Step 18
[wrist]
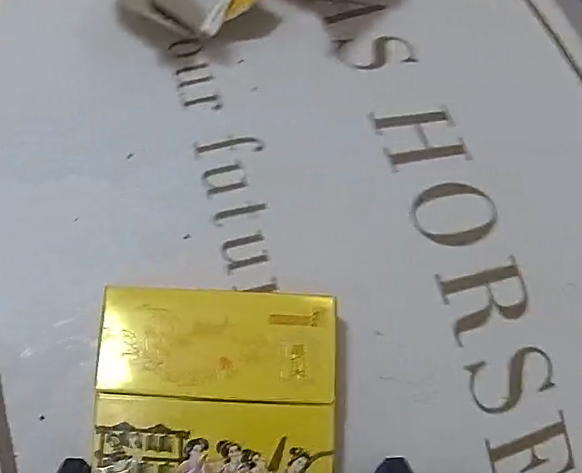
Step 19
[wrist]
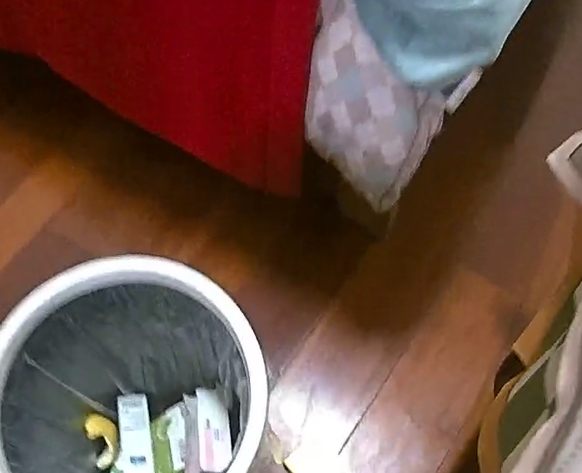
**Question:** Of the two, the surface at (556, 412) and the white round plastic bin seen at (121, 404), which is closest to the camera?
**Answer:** The surface at (556, 412) sits closer.

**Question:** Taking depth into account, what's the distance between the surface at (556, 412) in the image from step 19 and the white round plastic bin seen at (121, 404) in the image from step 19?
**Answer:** Approximately 45.9 cm.

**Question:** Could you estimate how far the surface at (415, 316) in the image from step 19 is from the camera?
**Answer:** Somewhere near 71.1 cm.

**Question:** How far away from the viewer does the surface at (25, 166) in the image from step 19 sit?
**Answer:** Roughly 91.1 cm.

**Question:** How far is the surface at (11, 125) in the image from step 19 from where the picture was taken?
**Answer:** That's 99.1 cm.

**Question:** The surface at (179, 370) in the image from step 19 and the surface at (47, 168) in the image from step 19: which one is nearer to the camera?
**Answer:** That's the surface at (179, 370) in the image from step 19.

